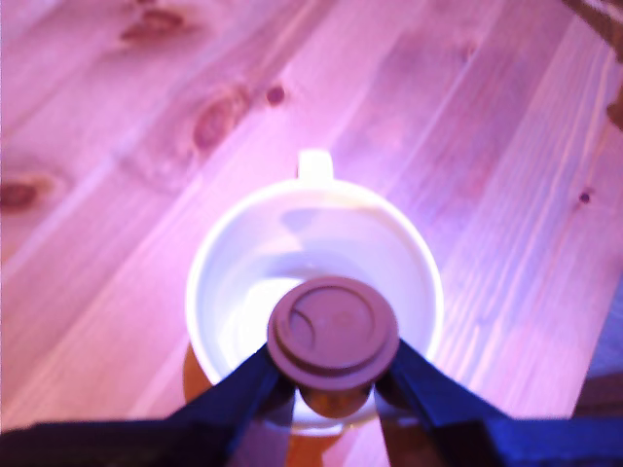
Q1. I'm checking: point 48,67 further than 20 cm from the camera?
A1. Yes

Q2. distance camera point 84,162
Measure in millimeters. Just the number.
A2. 234

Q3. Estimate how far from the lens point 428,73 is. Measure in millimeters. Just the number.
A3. 274

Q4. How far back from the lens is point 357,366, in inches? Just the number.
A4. 3.3

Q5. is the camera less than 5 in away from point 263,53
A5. No

